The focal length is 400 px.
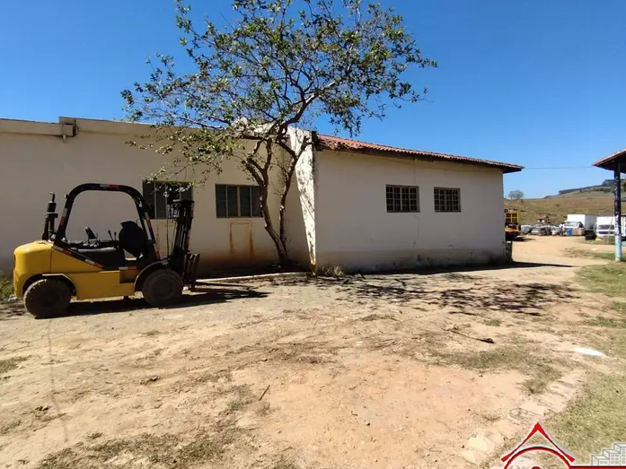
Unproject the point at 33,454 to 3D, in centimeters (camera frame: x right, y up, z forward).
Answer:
(-187, -146, 267)

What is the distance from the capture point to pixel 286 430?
301 cm

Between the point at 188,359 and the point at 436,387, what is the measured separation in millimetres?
2684

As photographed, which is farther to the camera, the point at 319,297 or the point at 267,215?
the point at 267,215

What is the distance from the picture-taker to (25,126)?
957 centimetres

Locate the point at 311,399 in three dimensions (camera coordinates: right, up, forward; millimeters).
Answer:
(-18, -1436, 3512)

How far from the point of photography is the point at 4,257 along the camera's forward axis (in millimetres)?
9701

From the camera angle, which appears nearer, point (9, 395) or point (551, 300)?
point (9, 395)

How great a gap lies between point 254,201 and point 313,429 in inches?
408

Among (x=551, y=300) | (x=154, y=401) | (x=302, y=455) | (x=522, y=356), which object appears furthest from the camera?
(x=551, y=300)

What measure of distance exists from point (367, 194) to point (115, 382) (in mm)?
9793

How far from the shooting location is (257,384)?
12.6ft

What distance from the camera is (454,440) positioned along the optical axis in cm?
293

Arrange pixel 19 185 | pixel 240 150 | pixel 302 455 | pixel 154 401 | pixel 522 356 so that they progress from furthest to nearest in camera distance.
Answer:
1. pixel 240 150
2. pixel 19 185
3. pixel 522 356
4. pixel 154 401
5. pixel 302 455

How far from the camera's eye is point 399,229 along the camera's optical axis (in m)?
13.1

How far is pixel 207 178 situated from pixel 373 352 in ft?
28.7

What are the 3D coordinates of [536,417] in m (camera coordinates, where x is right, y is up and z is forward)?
(1.79, -1.46, 3.26)

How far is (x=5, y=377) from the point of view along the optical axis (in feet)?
13.1

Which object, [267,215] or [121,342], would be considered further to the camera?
[267,215]

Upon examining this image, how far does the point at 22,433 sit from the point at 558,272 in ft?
45.1

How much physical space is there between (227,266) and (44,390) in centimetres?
857

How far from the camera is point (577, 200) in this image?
7056 centimetres

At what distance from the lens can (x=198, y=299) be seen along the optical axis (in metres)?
7.91
